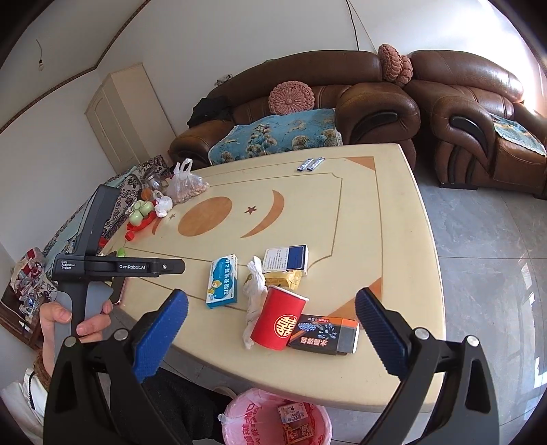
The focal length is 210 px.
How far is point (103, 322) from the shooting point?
0.17 meters

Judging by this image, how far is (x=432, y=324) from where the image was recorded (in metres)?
0.23

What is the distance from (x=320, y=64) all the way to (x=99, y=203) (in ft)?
5.73

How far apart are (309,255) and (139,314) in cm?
44.5

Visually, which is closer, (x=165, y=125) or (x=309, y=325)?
(x=309, y=325)

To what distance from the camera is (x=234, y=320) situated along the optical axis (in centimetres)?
35.7

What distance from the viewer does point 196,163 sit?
1.61 meters

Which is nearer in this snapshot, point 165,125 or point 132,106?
point 132,106

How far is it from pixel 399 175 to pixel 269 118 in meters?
1.18

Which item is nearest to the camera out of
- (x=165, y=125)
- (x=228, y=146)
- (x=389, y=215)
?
(x=389, y=215)

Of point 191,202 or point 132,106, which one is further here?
point 132,106

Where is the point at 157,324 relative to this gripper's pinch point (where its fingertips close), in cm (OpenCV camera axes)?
(-5.1, 0.5, -5.2)

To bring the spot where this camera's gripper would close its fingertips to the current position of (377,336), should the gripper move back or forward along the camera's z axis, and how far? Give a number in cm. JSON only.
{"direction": "back", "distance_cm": 4.8}

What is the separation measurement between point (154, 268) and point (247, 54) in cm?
217.0

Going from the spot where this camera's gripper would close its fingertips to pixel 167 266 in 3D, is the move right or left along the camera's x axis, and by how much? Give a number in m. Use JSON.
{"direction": "left", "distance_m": 0.118}

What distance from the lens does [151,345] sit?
0.226 ft

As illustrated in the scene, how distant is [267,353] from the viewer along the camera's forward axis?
29.4cm

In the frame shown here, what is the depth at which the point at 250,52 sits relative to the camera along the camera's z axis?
1467 millimetres

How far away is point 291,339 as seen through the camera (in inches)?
10.83

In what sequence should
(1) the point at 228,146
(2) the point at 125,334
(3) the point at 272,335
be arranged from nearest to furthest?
(2) the point at 125,334, (3) the point at 272,335, (1) the point at 228,146

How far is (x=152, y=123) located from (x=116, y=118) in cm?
57.0

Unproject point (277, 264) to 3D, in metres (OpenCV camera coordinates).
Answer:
(0.013, 0.064, 0.395)

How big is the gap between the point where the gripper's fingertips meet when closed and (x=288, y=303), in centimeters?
15.1

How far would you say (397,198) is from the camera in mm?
442

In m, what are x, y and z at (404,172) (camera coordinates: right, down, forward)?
(0.390, -0.169, 0.502)

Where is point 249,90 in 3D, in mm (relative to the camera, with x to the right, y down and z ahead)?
(-184, -1246, 1564)

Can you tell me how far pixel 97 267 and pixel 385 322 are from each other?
0.737 feet
